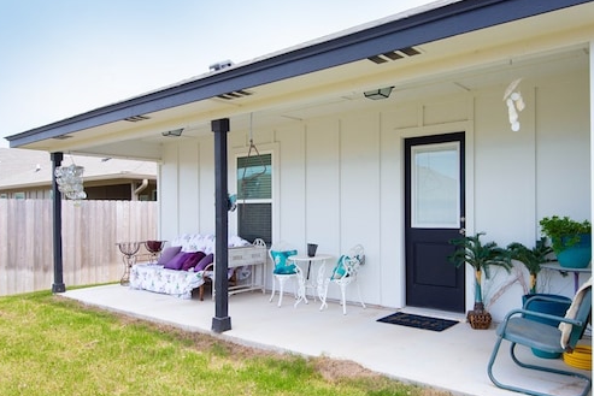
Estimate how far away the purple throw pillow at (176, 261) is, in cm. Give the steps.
Opposite edges: (169, 269), (189, 252)
True span ≈ 38.0 cm
Apparent span = √((189 − 169)² + (269 − 252)²) = 26 px
Focal length ≈ 430 px
Distance from the camera = focal length × true span / apparent span = 430 × 38.0 / 26 = 628.5 cm
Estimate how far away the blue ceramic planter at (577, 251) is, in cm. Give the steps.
Opposite edges: (555, 253), (591, 253)
True span ≈ 29.5 cm
Apparent span = 591 − 555 = 36 px
Distance from the camera = focal length × true span / apparent span = 430 × 29.5 / 36 = 352.4 cm
